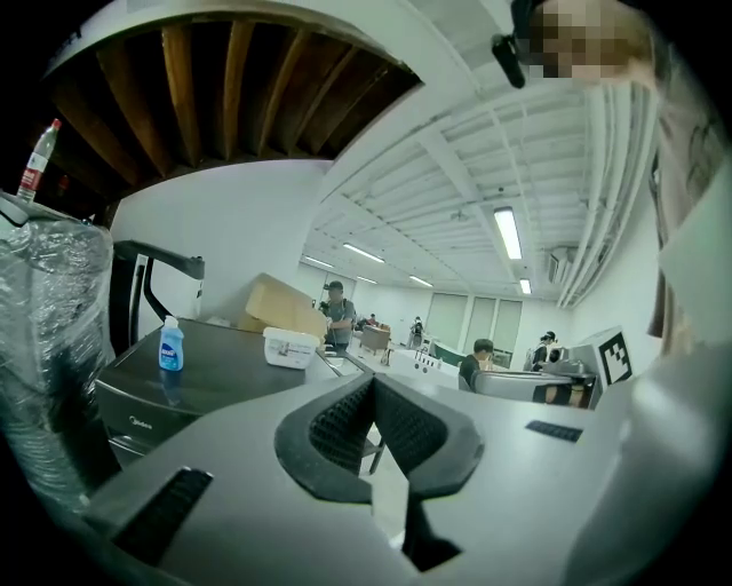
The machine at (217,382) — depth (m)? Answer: approximately 0.27 m
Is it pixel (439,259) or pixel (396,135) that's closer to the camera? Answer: pixel (396,135)
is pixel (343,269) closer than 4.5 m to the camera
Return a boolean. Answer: false
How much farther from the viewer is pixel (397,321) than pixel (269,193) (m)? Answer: approximately 4.14 m
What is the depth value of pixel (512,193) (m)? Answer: approximately 1.39 m
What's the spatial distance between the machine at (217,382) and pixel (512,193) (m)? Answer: approximately 2.50 m
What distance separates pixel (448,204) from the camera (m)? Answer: approximately 2.02 m
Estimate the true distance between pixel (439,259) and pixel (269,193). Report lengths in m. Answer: approximately 3.70 m
